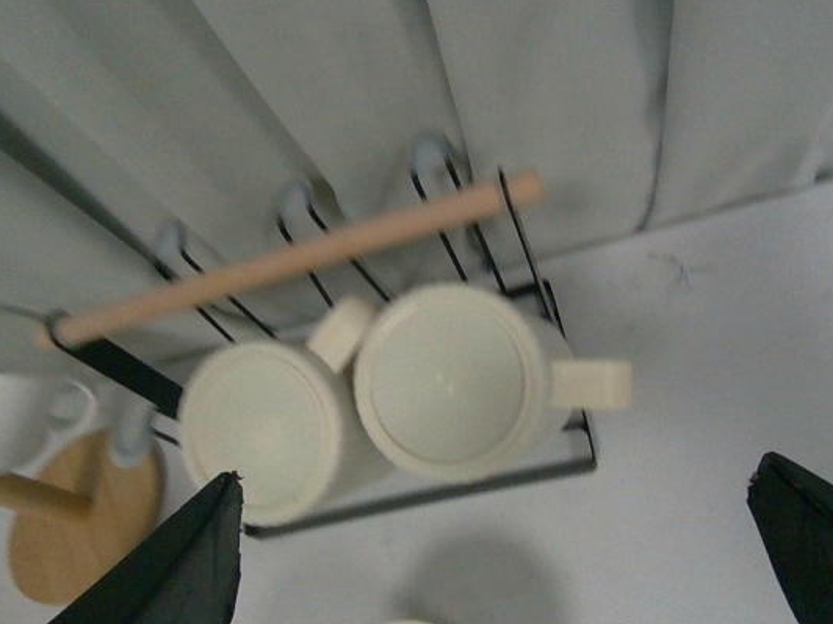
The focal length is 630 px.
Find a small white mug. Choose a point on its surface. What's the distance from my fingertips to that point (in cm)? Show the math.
Where the fingertips would meet: at (467, 476), depth: about 10.0 cm
Small white mug: at (468, 382), depth: about 22.3 cm
Forward = object depth - fingertip depth = 22.3 - 10.0 = 12.3 cm
Right of the fingertips: about 1.0 cm
Down from the fingertips: about -0.6 cm
Straight-line distance = sqrt(forward^2 + right^2 + down^2) = sqrt(12.3^2 + 1.0^2 + (-0.6)^2) = 12.4 cm
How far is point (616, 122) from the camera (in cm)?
29.7
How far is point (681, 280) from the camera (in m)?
0.382
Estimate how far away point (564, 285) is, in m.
0.408
